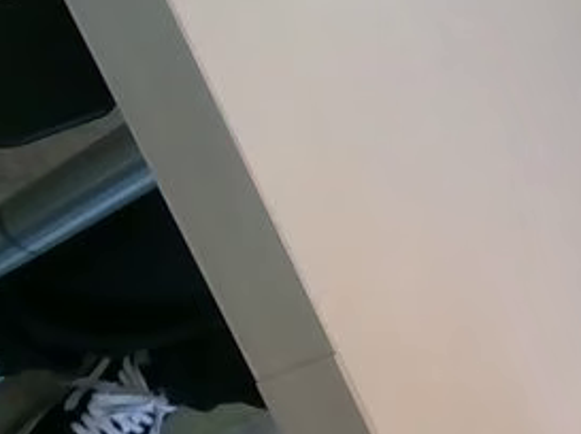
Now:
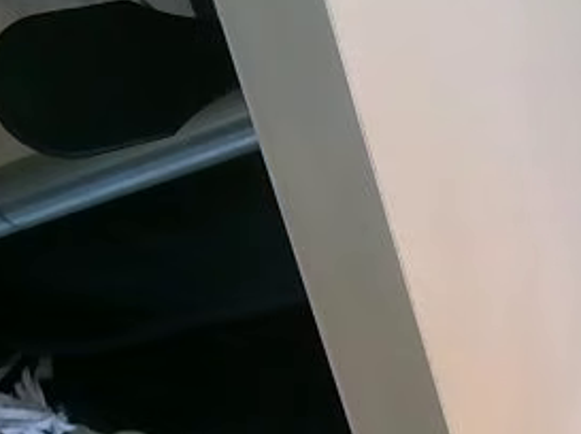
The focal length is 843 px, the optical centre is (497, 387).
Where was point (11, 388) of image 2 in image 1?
[115, 376]
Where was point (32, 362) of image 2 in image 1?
[129, 352]
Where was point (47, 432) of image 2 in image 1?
[151, 415]
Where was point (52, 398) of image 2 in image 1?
[152, 382]
